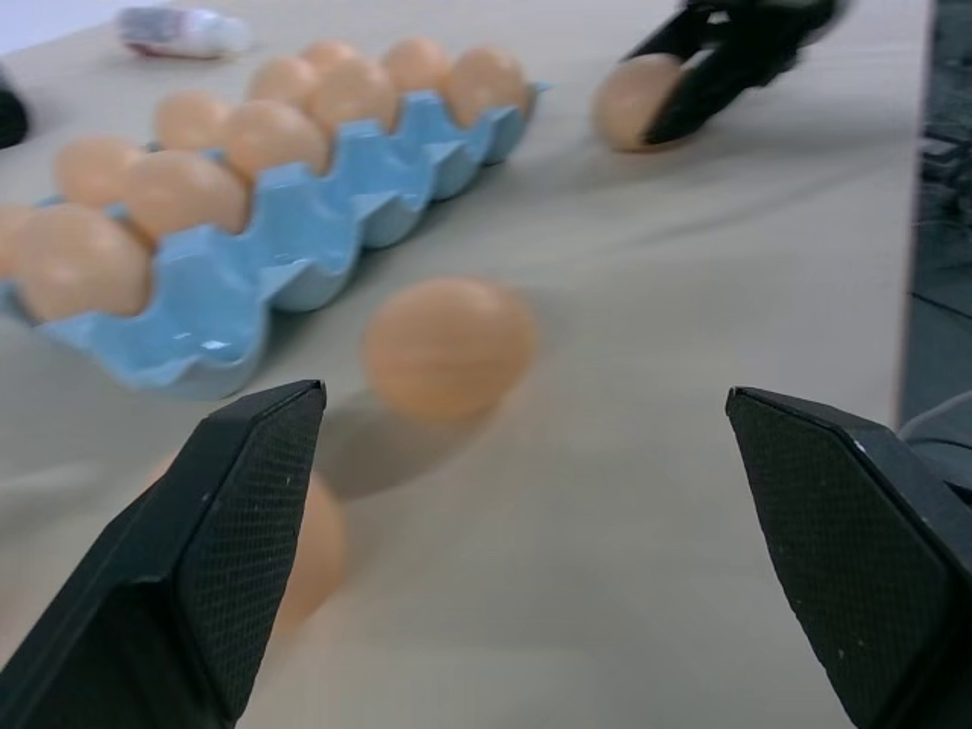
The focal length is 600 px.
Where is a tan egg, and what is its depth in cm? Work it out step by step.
Location: (450, 342)
Edges: (363, 349), (533, 349)
Span in pixels = 533 - 363 = 170 px
True span ~ 4.8 cm
Distance = focal length * true span / span in pixels = 600 * 4.8 / 170 = 16.9 cm
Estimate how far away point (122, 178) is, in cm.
22.7
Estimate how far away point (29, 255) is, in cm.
19.0
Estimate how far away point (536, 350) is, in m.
0.196
